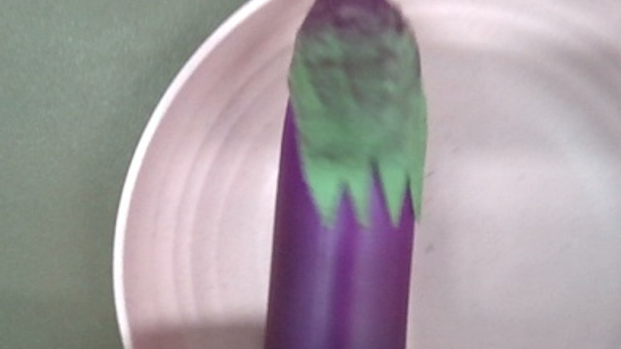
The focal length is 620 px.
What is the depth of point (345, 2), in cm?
14.1
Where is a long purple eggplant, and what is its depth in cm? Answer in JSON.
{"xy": [351, 154], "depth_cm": 14.2}
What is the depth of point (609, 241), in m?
0.196
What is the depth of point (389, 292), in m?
0.150
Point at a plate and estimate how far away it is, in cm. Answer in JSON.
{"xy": [605, 245], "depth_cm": 19.6}
